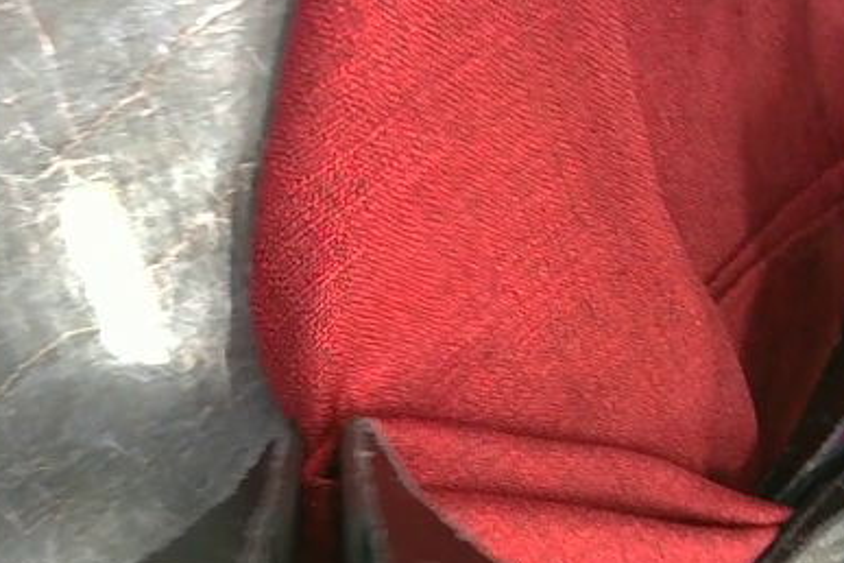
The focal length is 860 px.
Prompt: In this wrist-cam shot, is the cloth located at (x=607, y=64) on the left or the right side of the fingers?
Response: right

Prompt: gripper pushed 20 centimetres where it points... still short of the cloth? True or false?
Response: false

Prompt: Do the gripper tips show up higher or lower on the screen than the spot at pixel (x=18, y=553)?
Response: higher

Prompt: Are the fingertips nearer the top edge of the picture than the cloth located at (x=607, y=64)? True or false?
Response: false

